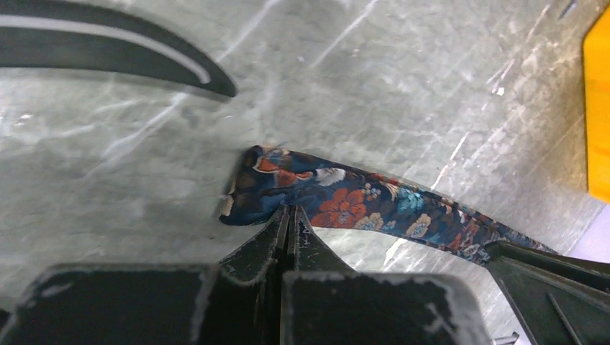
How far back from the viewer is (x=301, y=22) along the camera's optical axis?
12.3 centimetres

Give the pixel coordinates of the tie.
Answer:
(360, 200)

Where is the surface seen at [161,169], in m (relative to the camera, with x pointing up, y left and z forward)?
(0.002, 0.055, 0.118)

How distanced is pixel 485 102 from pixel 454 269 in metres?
0.18

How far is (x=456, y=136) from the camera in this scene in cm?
21.6

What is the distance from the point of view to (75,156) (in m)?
0.10

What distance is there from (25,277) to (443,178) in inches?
9.37

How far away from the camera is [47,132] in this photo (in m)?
0.10

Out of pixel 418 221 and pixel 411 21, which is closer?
pixel 411 21

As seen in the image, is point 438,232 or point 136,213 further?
point 438,232

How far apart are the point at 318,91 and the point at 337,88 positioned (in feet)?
0.04

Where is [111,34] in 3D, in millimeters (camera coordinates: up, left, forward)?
(38, 53, 85)

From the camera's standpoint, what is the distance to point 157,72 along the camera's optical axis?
3.76 inches

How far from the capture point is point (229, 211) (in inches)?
5.44

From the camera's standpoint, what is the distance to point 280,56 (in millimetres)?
124

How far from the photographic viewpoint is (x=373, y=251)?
8.71 inches

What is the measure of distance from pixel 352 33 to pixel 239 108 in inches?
2.41

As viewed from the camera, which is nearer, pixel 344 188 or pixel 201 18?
pixel 201 18
